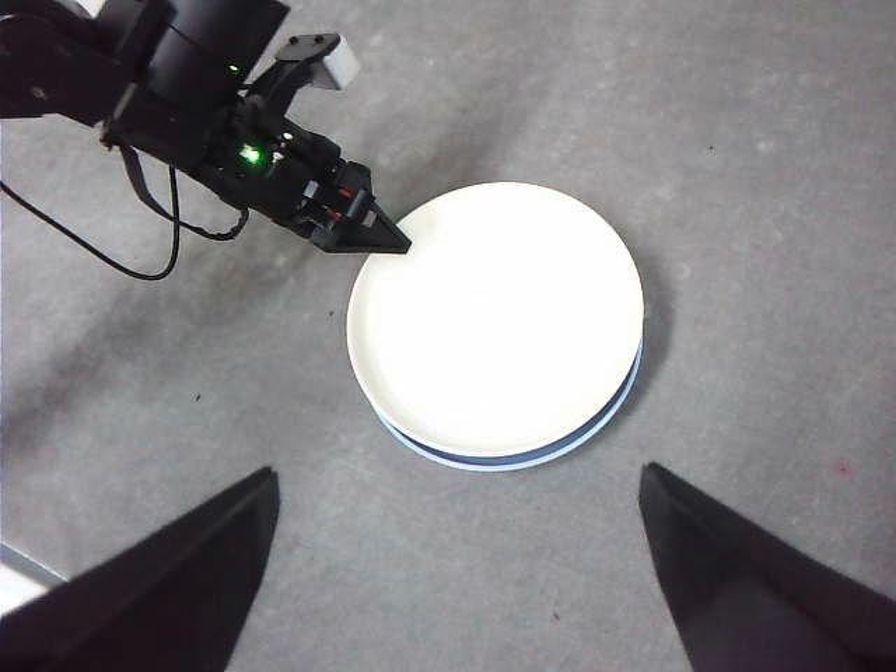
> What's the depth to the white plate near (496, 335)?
444 mm
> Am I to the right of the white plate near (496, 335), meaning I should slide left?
nope
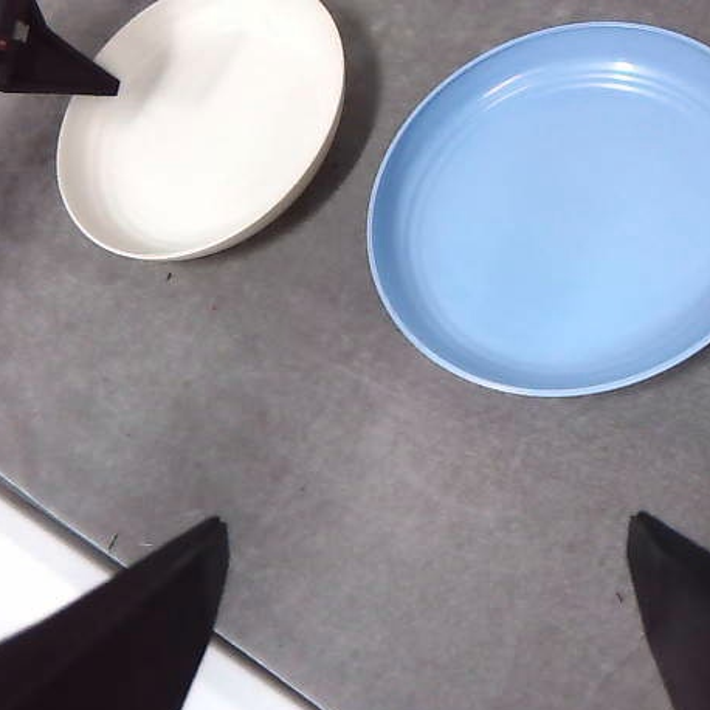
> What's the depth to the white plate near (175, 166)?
442 mm
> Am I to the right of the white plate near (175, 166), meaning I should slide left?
yep
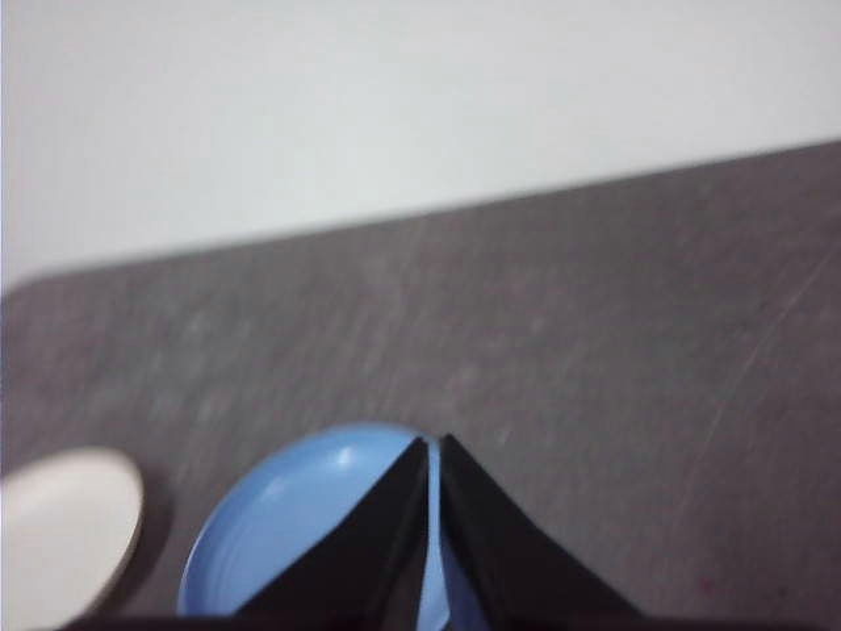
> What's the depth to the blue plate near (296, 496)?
452 mm
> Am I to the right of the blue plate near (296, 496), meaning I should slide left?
yep
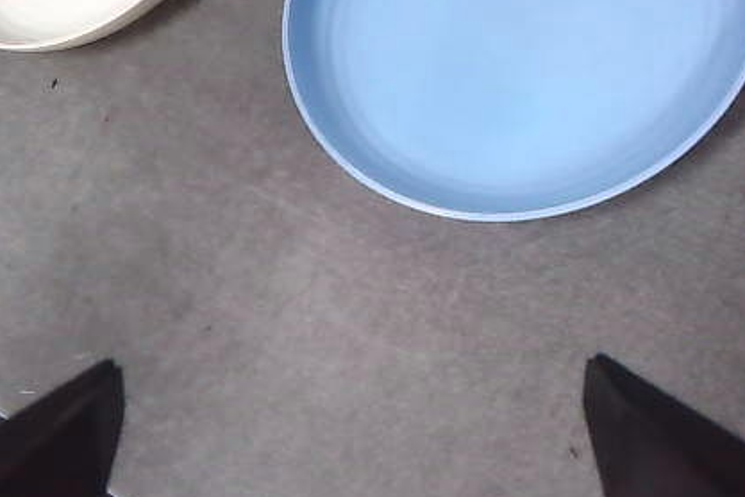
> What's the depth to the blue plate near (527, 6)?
354 mm
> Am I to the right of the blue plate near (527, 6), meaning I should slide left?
nope
